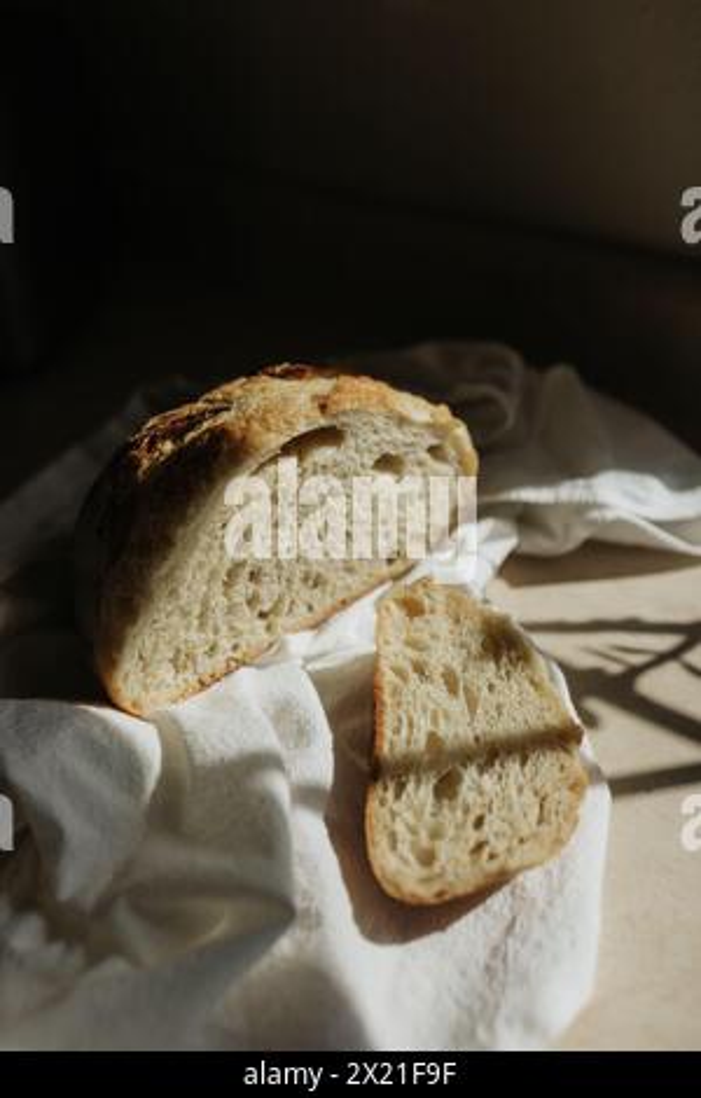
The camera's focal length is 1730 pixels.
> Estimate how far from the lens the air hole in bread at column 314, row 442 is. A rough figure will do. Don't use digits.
eight hundred thirty-one millimetres
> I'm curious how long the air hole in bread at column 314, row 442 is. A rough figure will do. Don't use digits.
thirty-three millimetres
